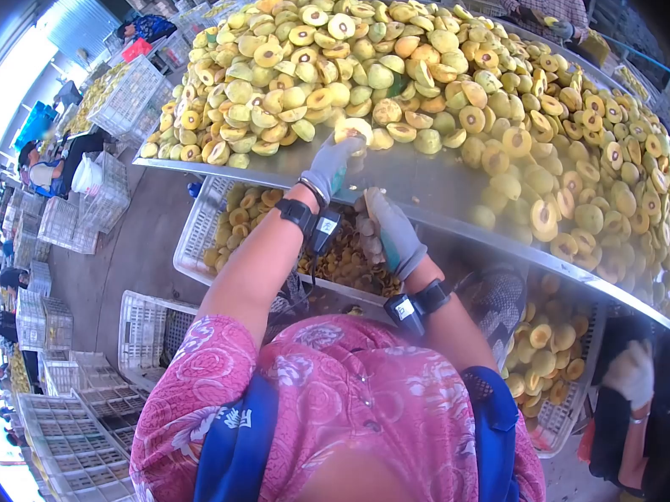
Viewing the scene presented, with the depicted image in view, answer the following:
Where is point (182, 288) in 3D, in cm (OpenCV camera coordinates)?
(-70.1, 16.5, 103.4)

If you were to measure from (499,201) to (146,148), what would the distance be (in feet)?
3.39

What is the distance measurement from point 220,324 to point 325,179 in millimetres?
268

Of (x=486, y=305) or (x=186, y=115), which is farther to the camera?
(x=186, y=115)

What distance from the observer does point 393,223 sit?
34.3 cm

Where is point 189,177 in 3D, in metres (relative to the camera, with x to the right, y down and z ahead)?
(-0.797, -0.414, 1.226)

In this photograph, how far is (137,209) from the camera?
4.082 ft

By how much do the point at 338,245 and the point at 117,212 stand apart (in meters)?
1.53

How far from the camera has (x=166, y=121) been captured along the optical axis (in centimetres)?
66.1

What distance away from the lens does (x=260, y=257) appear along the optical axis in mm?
330

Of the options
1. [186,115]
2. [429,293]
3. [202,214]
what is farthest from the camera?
[202,214]

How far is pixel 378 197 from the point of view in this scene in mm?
359

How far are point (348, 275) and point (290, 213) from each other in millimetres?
376

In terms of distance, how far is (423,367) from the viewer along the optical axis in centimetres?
25.0

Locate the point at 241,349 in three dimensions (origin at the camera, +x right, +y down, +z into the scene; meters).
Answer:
(-0.093, 0.098, 0.233)

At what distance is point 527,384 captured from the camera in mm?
458

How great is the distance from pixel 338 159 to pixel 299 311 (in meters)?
0.31

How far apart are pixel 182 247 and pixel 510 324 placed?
908mm

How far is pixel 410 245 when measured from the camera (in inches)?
13.41

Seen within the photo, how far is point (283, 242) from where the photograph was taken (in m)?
0.35

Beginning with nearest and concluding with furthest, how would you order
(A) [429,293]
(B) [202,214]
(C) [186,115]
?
(A) [429,293]
(C) [186,115]
(B) [202,214]

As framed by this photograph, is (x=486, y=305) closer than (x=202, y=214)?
Yes
